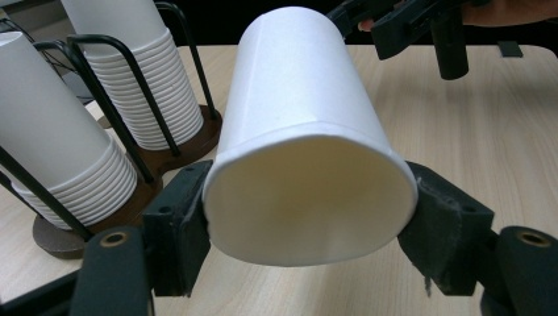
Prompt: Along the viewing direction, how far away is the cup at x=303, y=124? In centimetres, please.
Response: About 5.8 cm from the camera.

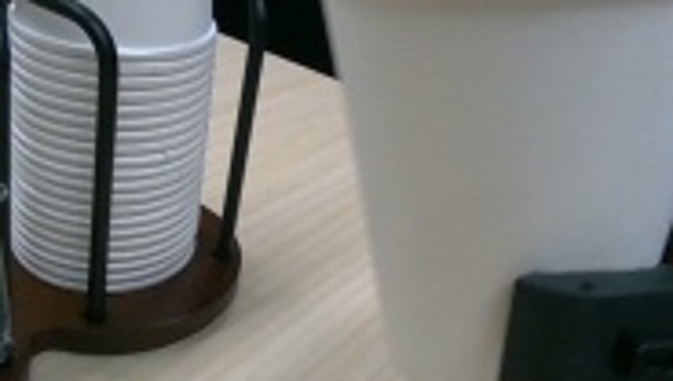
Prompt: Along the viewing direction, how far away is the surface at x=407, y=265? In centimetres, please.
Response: About 16.0 cm from the camera.

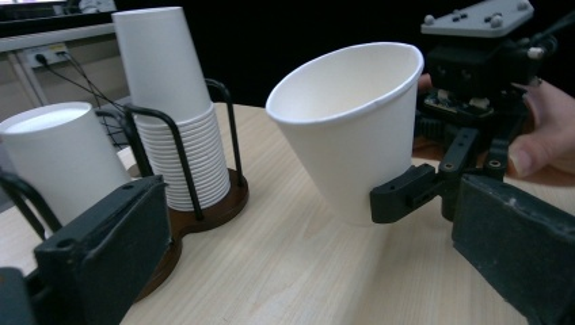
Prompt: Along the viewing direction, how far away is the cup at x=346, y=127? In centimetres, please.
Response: About 13.2 cm from the camera.

